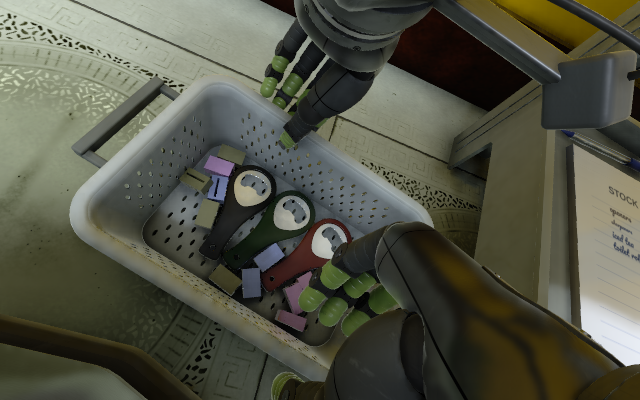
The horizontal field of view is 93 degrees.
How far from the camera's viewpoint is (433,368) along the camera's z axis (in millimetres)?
75

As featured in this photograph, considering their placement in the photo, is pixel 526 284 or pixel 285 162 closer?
pixel 526 284

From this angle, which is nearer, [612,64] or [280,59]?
[612,64]

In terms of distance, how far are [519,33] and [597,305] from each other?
0.25 metres

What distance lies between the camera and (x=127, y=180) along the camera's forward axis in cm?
23.1

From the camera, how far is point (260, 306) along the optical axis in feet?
0.95

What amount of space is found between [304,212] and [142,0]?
1.061ft

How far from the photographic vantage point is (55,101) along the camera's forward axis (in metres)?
0.30

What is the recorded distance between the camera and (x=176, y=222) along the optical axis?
29.2 cm

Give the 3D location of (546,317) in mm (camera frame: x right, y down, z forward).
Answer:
(55, 28, 74)

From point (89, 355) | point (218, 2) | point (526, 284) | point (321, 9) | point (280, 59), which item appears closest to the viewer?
point (321, 9)

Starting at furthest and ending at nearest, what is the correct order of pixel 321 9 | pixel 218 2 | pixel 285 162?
pixel 218 2, pixel 285 162, pixel 321 9

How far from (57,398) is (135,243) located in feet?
0.58

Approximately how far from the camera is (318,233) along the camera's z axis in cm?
32.7

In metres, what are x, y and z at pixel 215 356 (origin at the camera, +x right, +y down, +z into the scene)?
(-0.092, 0.137, 0.268)

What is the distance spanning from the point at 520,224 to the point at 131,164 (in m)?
0.31

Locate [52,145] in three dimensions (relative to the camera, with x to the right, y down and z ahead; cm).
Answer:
(-24.9, -5.1, 28.5)

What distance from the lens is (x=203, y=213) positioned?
0.959 feet

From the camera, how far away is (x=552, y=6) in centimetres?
35.6

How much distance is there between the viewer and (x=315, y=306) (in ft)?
0.63

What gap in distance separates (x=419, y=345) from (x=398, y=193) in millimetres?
206

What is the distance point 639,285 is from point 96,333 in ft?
1.55

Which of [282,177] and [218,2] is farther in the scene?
[218,2]
